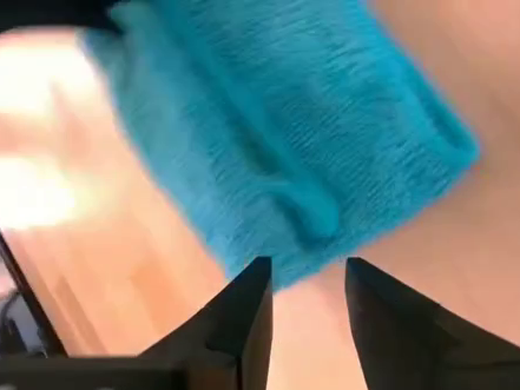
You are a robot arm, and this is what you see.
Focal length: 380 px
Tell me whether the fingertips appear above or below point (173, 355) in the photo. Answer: above
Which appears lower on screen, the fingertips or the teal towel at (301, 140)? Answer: the fingertips
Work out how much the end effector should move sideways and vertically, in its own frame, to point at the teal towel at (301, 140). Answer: left 0.3 centimetres, then up 3.1 centimetres
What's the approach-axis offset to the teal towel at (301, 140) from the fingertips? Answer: 4.3 centimetres
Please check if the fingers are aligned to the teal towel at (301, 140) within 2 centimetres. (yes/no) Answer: no
